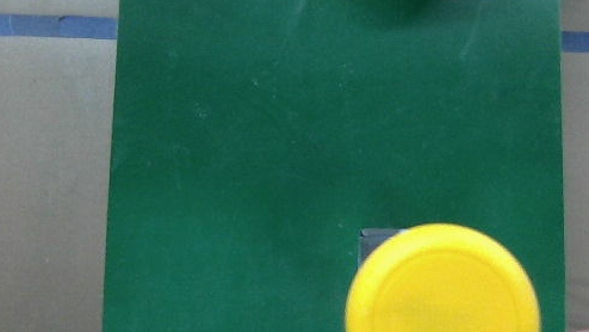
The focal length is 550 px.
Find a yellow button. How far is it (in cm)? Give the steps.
Position in the image: (444, 324)
Edges: (346, 323), (539, 323)
Span in the image = 539 - 346 = 193 px
Physical span ≈ 4.9 cm
Depth = focal length · physical span / span in the image = 550 · 4.9 / 193 = 14.0 cm
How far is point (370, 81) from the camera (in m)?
0.18
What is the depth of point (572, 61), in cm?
26.1
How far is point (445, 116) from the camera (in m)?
0.18
